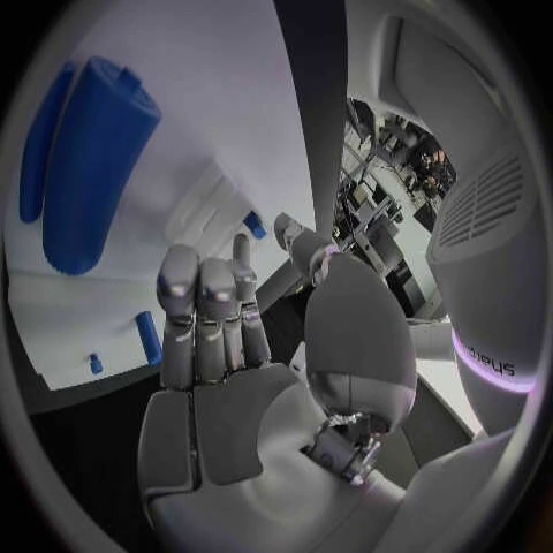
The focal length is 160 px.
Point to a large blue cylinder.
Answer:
[98,156]

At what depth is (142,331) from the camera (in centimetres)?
11.9

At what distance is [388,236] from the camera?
43.17 inches

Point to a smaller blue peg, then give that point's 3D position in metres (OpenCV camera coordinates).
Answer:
(148, 336), at (-0.119, 0.047, 0.118)

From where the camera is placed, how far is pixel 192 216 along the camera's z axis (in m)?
0.111
